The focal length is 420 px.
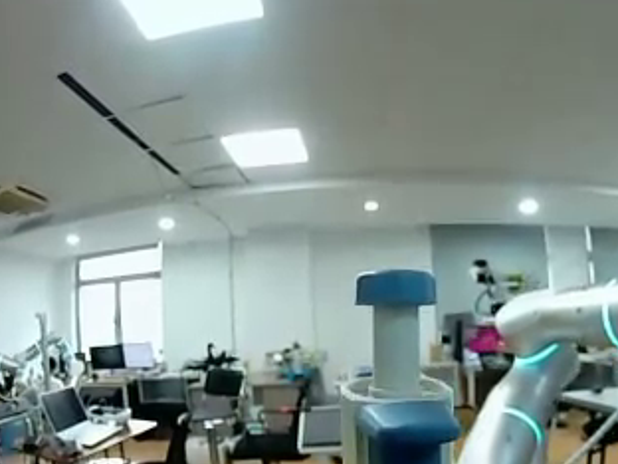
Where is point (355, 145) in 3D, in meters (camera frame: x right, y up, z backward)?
(0.356, 0.710, -3.394)

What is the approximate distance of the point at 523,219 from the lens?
4993 millimetres

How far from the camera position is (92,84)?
2154 mm

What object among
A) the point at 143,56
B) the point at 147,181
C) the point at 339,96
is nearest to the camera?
the point at 143,56

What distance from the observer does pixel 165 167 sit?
351.0cm

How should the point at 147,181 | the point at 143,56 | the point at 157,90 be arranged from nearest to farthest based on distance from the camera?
the point at 143,56, the point at 157,90, the point at 147,181

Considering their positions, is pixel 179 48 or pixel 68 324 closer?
pixel 179 48

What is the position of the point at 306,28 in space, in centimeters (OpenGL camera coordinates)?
(-6.1, 103.6, -196.7)

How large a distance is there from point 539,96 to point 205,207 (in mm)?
3407

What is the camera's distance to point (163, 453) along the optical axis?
3799 millimetres

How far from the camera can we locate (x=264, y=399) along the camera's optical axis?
11.809 ft

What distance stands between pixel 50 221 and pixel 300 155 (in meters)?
2.92

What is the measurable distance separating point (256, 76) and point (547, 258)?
4677 millimetres

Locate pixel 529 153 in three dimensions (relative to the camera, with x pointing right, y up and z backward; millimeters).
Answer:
(1867, 767, -3296)

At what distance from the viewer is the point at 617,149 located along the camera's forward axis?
2.92 meters

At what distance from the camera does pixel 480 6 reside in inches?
66.79

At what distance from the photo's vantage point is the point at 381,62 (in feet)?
7.38

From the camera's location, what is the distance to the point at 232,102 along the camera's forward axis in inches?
103.99

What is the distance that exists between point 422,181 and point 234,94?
2.08 meters

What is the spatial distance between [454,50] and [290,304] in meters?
3.80

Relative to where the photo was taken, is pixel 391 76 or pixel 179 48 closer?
pixel 179 48

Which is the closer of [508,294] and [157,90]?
[508,294]

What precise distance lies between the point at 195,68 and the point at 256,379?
3055mm
